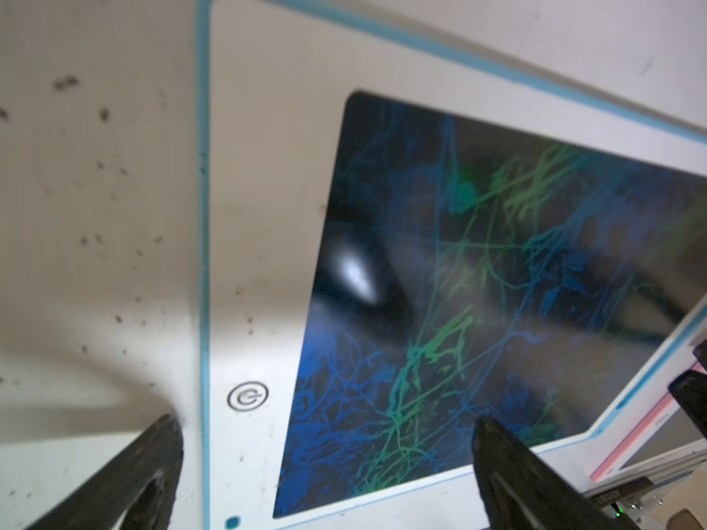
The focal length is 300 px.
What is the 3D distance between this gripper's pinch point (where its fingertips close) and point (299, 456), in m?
0.04

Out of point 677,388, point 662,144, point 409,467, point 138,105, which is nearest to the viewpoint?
point 138,105

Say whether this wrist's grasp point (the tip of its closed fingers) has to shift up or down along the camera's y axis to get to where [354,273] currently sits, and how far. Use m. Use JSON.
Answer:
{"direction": "up", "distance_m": 0.048}

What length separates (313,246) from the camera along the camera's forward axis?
0.08 meters

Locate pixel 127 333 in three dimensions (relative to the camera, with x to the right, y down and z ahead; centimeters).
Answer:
(-6.1, 1.7, 7.4)

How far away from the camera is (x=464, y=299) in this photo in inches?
4.47

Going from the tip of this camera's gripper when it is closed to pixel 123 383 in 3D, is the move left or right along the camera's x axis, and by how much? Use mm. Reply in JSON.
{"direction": "left", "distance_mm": 58}

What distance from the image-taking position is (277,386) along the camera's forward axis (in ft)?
0.33

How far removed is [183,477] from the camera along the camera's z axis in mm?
107

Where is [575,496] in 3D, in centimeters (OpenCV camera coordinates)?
(4.7, 4.6, 6.8)

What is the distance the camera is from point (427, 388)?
13.3 centimetres

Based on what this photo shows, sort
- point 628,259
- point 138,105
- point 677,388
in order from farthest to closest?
1. point 677,388
2. point 628,259
3. point 138,105

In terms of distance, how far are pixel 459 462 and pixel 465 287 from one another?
127 mm

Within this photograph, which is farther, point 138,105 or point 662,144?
point 662,144

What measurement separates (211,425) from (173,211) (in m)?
0.07

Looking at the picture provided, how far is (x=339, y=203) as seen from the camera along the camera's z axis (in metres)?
0.08

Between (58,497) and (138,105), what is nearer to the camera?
(138,105)

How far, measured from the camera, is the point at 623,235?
0.13m

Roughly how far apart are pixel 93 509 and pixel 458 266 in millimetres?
111

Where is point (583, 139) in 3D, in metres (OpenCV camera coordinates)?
(0.072, -0.037, 0.100)

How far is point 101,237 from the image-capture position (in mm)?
62

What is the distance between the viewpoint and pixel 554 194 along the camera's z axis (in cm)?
10.6

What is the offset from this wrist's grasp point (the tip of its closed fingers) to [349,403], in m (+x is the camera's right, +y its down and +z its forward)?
(0.007, 0.002, 0.023)

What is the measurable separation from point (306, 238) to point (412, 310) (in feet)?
0.16

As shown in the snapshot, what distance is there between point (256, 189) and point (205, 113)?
0.02m

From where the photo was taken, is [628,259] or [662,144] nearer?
[662,144]

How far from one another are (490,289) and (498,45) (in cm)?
7.3
